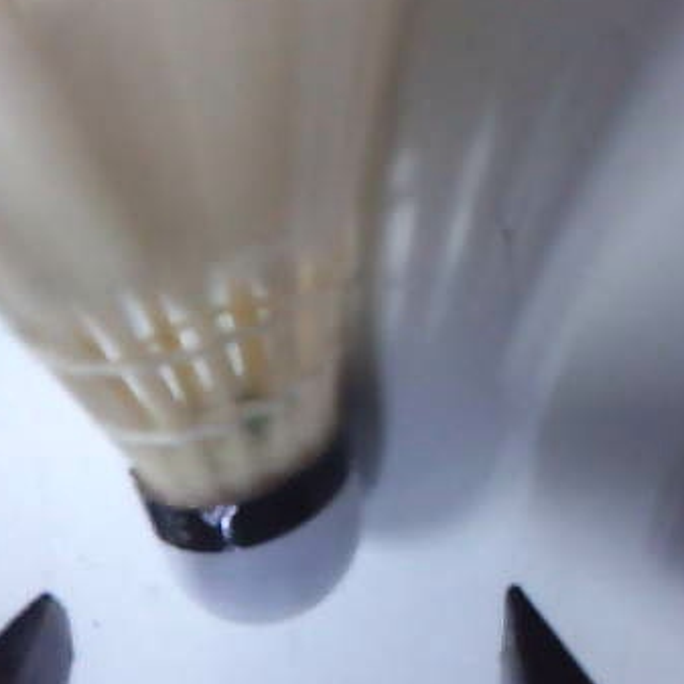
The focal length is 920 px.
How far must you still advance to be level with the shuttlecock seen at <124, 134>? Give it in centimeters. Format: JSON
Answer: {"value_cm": 2.2}
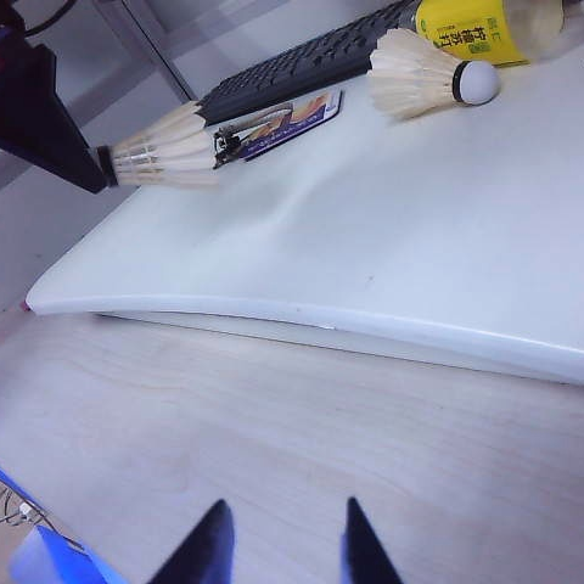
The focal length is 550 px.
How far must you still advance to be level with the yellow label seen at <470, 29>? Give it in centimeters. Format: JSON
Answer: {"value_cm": 36.2}
